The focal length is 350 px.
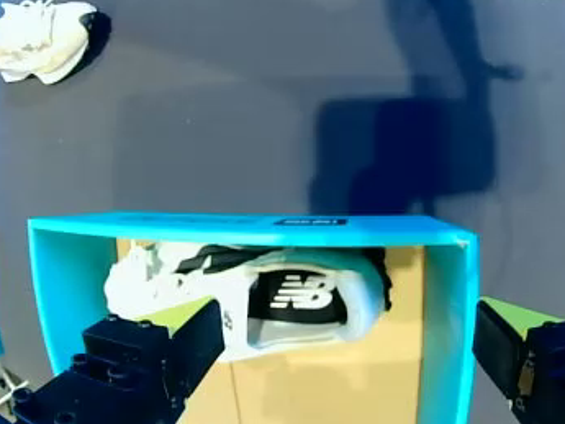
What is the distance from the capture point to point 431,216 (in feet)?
1.049

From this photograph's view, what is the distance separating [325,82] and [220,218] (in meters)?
0.173

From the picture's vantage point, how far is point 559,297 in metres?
0.291

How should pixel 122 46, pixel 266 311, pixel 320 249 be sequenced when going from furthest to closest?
1. pixel 122 46
2. pixel 266 311
3. pixel 320 249

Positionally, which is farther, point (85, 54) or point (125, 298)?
point (85, 54)

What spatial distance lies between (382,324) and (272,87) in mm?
272

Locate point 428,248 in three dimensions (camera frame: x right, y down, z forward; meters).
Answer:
(0.137, 0.037, 0.308)

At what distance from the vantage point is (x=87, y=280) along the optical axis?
0.345 m

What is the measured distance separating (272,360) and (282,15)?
38.3 centimetres

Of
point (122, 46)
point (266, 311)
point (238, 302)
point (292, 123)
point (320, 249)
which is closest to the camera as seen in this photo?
point (238, 302)

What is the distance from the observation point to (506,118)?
0.296m

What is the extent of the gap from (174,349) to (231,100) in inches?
12.55

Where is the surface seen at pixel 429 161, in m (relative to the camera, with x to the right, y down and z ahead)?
(0.145, -0.049, 0.318)

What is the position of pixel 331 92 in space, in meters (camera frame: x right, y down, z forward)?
(0.048, -0.122, 0.337)

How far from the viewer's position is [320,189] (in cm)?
34.4

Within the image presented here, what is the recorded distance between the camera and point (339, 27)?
1.085 feet

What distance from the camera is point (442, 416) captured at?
23.1 cm

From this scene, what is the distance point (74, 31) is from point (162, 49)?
0.138m

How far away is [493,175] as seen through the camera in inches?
11.96

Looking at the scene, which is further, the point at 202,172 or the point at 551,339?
the point at 202,172

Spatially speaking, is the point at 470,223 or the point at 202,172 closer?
the point at 470,223

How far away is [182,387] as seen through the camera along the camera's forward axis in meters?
0.084

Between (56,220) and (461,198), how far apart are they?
0.384m
